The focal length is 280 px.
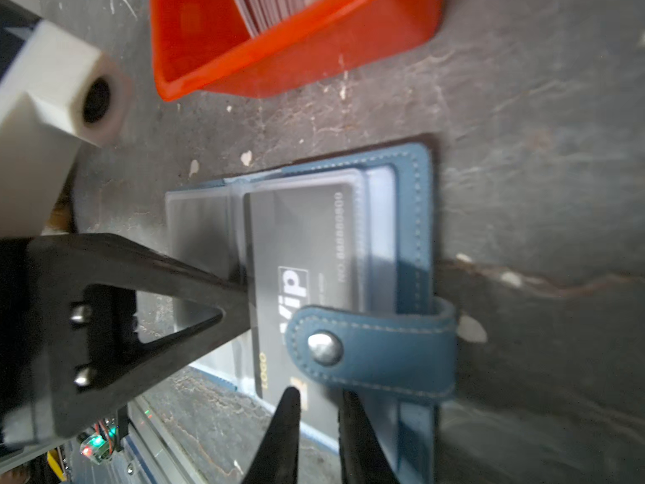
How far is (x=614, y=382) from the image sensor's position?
6.1 cm

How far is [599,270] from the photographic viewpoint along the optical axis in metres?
0.061

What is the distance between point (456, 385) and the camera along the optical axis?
0.082 metres

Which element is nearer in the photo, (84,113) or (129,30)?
(84,113)

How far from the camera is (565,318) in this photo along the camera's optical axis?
0.215 feet

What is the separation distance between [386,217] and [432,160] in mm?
20

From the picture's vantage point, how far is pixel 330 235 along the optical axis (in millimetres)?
93

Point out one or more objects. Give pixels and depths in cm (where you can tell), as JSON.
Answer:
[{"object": "open card holder", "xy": [414, 197], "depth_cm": 8.0}, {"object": "orange tray", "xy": [327, 53]}]

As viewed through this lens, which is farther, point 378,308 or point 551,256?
point 378,308

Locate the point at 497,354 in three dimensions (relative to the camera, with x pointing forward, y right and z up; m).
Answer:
(0.075, 0.046, -0.028)

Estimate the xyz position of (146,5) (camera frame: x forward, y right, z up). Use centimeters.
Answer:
(19.0, -11.9, 15.1)

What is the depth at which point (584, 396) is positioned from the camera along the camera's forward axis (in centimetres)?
6.5

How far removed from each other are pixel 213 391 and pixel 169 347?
7.7cm

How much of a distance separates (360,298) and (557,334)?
4.9 cm

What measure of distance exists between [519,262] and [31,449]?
0.521 feet

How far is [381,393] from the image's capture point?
0.253ft

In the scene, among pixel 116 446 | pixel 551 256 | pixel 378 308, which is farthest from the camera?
pixel 116 446

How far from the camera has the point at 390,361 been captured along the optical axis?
0.075m
